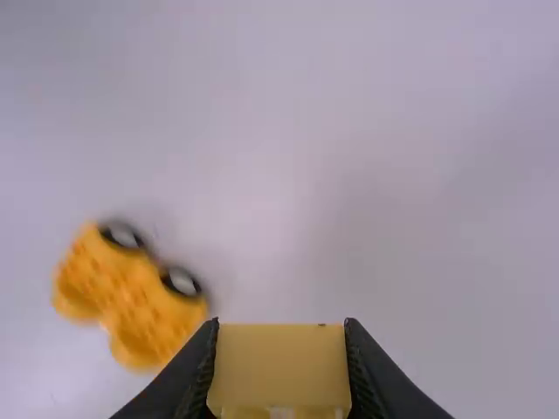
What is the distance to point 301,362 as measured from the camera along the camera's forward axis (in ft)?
0.258

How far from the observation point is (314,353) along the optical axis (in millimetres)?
80

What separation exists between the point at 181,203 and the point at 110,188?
0.049 meters

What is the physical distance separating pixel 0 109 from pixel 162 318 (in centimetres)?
17.8

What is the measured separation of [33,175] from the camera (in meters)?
0.229

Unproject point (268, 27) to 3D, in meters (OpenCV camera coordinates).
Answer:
(-0.007, -0.108, 0.198)

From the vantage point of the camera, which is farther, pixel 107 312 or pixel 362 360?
pixel 107 312

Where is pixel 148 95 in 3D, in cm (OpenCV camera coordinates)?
(-8.2, -7.3, 21.2)

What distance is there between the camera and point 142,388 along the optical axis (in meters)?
0.233

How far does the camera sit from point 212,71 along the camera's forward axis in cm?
20.5

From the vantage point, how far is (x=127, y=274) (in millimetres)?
203

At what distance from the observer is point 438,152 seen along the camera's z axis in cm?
19.3

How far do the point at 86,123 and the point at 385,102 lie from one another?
7.35 inches

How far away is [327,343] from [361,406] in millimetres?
15

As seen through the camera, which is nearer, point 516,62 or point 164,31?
point 516,62

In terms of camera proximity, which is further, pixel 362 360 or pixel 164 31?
pixel 164 31

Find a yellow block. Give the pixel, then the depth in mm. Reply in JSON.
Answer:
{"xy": [279, 366], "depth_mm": 79}

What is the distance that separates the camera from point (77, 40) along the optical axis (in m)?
0.215
